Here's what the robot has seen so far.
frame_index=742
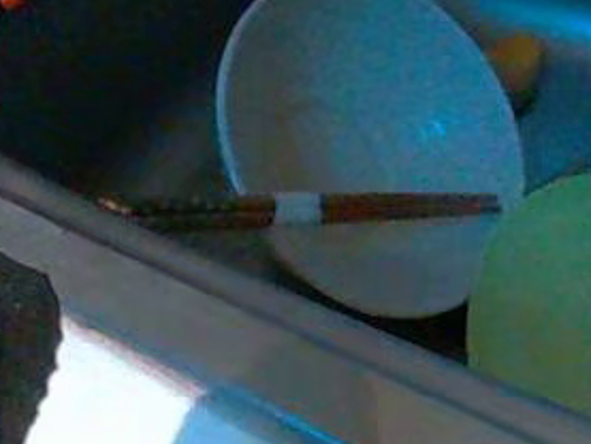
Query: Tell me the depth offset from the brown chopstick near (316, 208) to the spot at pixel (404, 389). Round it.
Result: -0.19 m
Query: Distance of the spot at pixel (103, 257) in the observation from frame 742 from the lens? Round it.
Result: 0.20 m
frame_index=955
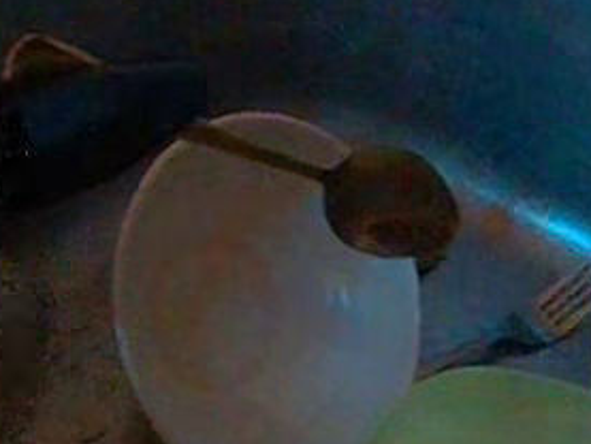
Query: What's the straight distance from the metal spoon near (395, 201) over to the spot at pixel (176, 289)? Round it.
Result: 0.10 m
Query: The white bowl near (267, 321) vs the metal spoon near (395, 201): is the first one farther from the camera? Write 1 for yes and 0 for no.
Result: 1
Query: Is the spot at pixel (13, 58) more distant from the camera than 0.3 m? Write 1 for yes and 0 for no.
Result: 0
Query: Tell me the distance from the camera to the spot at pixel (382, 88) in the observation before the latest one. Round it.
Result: 0.42 m
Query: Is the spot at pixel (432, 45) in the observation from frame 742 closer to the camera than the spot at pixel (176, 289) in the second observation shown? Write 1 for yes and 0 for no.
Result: 0
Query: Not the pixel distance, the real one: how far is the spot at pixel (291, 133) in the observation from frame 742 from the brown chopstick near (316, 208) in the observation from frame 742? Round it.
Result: 0.04 m
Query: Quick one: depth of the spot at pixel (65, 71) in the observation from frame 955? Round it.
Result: 0.21 m
